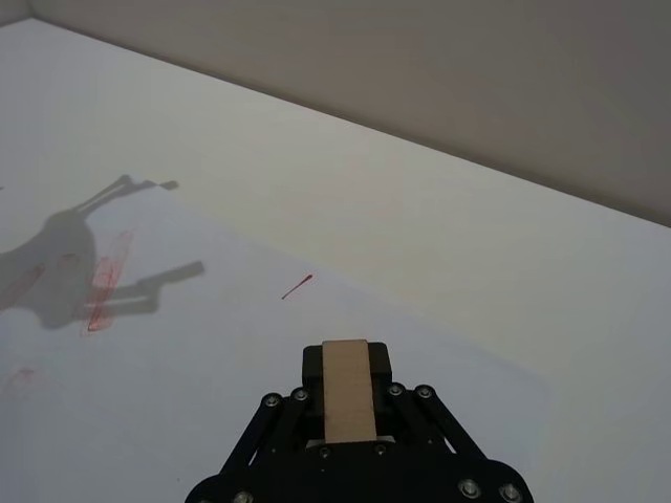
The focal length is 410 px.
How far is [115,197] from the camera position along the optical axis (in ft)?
0.883

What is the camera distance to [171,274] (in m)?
0.230

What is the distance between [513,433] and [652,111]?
189 millimetres

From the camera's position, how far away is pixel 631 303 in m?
0.214

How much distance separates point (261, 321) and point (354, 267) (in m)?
0.059

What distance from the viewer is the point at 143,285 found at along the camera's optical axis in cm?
22.6

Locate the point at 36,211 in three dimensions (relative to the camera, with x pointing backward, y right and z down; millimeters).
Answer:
(-265, -196, -26)

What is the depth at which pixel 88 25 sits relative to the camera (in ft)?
1.472

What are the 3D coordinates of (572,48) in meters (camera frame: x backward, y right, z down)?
(-0.226, 0.130, -0.113)

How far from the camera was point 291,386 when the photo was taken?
189mm

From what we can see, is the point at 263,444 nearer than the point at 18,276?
Yes

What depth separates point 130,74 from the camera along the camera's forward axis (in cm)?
37.1

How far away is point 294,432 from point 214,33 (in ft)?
1.166

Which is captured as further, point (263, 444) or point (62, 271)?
point (62, 271)

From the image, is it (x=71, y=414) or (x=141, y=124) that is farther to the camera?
(x=141, y=124)

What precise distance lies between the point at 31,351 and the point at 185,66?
1.009 feet

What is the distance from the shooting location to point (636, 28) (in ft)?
0.675
